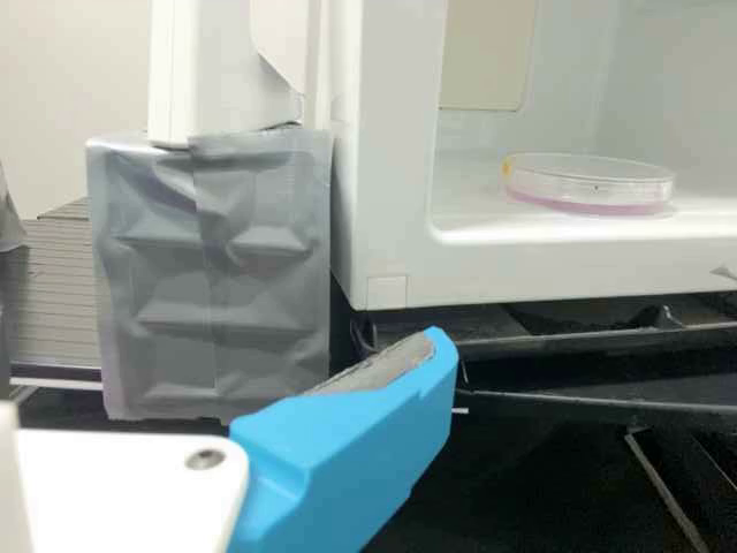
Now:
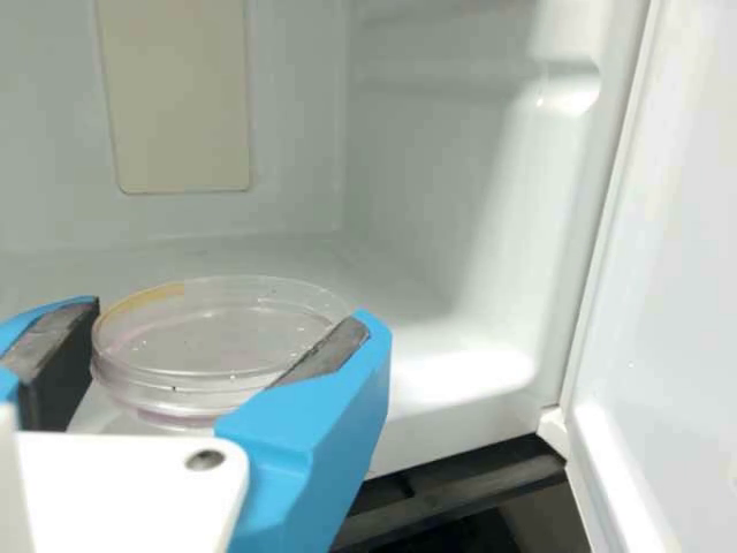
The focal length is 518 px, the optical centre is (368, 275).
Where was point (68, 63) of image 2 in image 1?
out of view
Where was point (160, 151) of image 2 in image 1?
[460, 67]
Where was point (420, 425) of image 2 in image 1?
out of view
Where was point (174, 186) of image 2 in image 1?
[465, 99]
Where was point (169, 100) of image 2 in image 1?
[475, 22]
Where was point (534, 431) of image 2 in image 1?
out of view
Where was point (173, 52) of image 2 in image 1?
out of view
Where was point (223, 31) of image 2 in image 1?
out of view
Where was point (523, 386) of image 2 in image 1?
out of view
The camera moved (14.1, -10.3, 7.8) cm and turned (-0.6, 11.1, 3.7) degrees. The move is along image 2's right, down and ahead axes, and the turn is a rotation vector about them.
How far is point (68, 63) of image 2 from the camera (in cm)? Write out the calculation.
Match in image 1: out of view, so can't triangulate
Estimated depth ≈ 37.0 cm
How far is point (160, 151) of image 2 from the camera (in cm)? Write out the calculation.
Match in image 1: (460, 67)
Lens distortion: small
Without the rotation = (460, 67) rotated by (0.6, -11.1, -3.7) degrees = (345, 61)
Shift in x = 345 − 160 = 185 px
Pixels from centre = 345 − 368 = -23 px
Depth = (focal length × move right − pixels from centre × move ahead) ÷ shift = (518 × 14.1 − (-23) × 7.8) ÷ 185 = (7303.8 − (-179.4)) ÷ 185 = 7483.2 ÷ 185 = 40.4 cm
